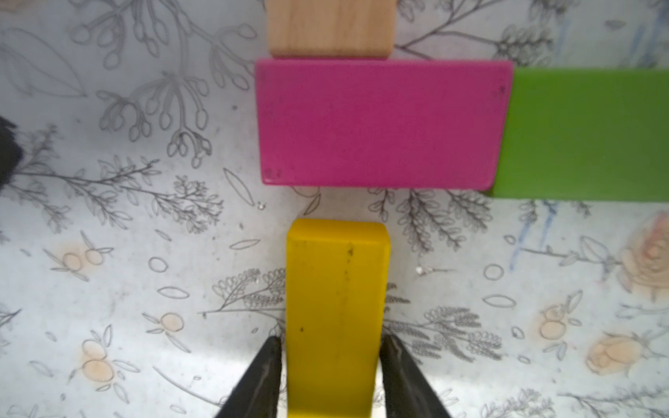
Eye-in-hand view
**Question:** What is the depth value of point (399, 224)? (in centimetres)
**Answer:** 8.8 cm

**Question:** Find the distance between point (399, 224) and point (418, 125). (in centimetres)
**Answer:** 3.4 cm

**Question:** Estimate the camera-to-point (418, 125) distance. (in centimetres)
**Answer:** 6.4 cm

